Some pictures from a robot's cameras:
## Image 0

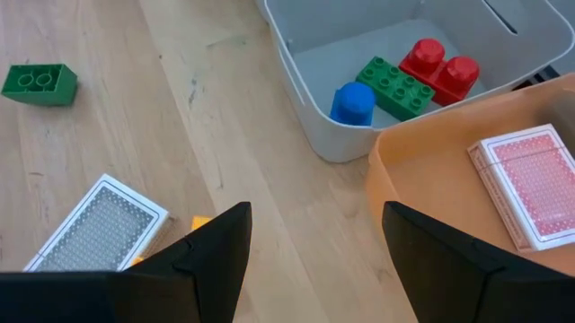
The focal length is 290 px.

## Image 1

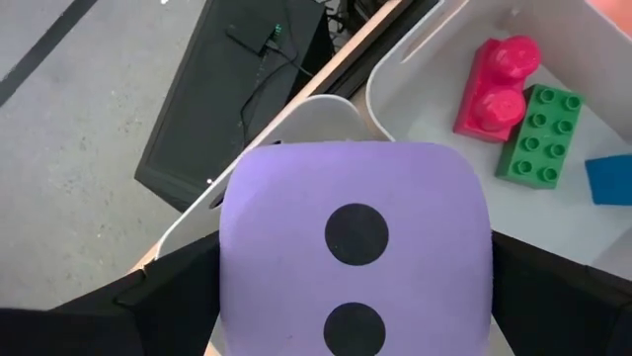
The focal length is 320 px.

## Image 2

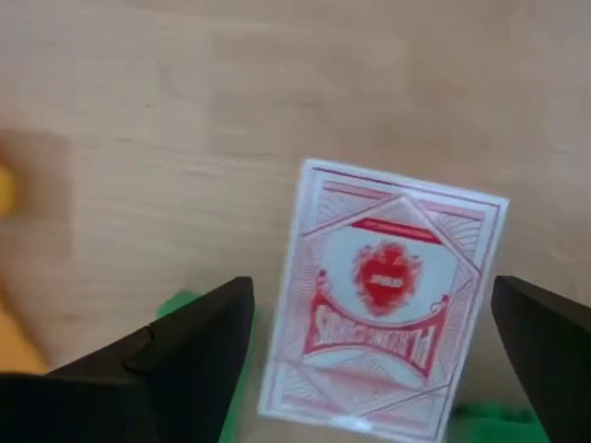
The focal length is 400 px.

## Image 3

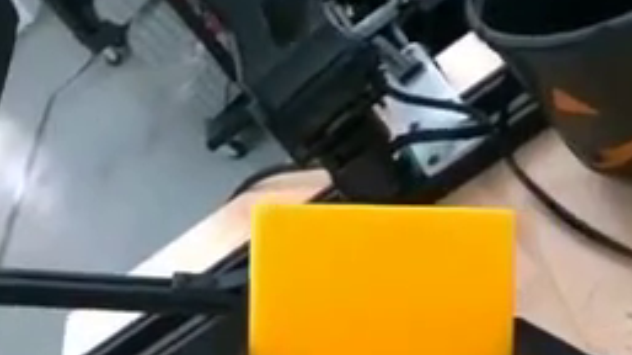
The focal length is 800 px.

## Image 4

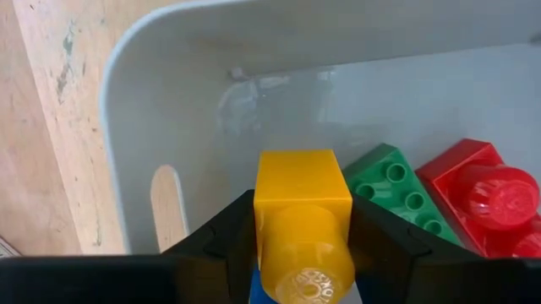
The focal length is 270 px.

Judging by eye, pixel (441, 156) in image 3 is 58 cm from the camera.
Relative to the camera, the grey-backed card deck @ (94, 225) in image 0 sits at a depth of 21 cm.
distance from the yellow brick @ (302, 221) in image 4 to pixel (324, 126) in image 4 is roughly 7 cm
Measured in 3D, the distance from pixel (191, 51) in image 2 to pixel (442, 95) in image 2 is 9 cm.
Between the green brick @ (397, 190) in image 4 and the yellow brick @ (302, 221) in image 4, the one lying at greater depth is the green brick.
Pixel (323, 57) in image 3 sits 52 cm from the camera.
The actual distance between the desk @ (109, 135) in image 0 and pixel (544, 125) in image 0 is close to 38 cm.
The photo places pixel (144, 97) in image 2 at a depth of 15 cm.
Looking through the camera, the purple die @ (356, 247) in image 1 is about 9 cm away.
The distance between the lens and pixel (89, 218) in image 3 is 319 cm.
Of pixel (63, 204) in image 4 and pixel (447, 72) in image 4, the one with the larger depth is pixel (63, 204) in image 4.
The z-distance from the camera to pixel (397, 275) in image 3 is 9 cm.
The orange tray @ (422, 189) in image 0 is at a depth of 24 cm.
